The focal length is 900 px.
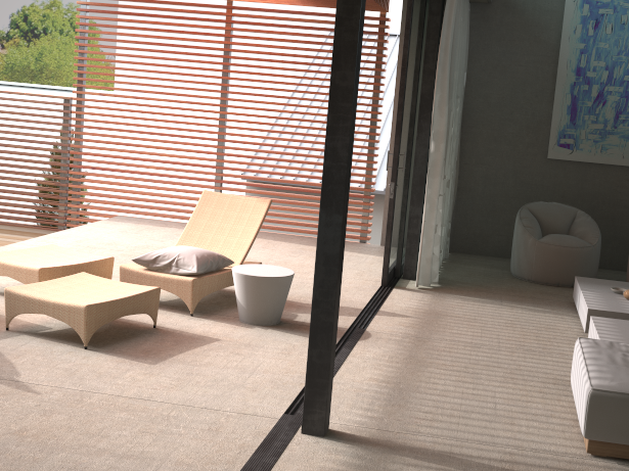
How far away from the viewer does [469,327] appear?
716 centimetres

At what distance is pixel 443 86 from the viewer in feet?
27.2

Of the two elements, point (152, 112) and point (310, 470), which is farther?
point (152, 112)

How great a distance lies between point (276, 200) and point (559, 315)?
14.6ft

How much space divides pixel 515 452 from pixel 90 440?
2122 mm

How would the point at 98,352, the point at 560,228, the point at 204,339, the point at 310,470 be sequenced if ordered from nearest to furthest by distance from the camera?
the point at 310,470, the point at 98,352, the point at 204,339, the point at 560,228

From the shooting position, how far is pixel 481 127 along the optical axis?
10.5 m

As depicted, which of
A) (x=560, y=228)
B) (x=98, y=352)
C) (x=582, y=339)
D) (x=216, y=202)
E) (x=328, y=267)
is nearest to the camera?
(x=328, y=267)

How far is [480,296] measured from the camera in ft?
27.4

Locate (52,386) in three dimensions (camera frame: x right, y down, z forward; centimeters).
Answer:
(-146, 85, 517)

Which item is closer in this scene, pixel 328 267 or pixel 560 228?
pixel 328 267

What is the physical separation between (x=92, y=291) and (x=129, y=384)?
123 centimetres

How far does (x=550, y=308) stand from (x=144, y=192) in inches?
224

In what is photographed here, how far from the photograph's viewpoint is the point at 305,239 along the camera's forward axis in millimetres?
10976

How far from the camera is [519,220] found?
946 centimetres

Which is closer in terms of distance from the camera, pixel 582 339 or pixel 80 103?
pixel 582 339

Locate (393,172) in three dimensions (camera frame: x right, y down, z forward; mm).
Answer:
(728, -585, 8300)

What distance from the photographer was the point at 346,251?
1034 cm

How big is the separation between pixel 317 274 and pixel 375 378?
1.39 m

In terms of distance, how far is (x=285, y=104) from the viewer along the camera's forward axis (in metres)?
11.1

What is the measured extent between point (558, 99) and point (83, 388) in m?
6.98

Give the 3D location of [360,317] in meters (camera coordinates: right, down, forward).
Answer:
(0.37, 0.65, 7.21)

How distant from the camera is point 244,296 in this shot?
6.76m
